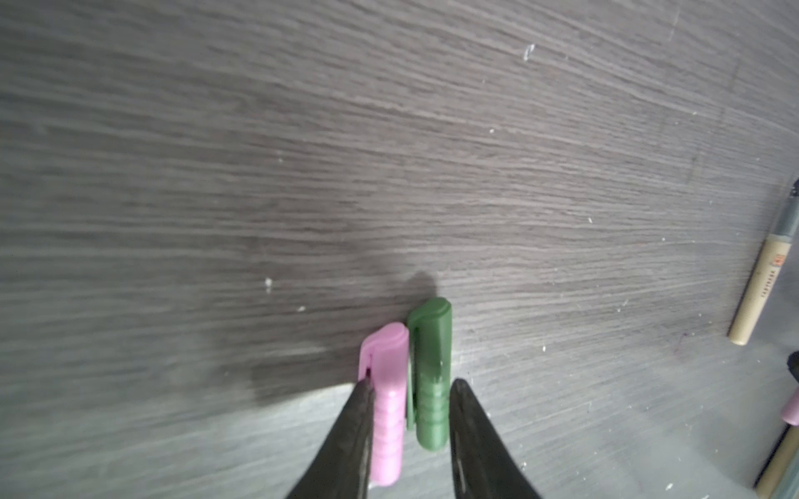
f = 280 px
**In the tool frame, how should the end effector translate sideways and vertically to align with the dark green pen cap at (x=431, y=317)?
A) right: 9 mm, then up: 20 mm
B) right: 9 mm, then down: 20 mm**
A)

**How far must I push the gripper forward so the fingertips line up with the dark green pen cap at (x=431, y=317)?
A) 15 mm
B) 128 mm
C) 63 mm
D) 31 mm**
A)

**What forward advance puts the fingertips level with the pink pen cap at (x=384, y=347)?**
8 mm

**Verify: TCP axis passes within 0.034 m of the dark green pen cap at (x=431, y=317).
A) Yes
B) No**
A)

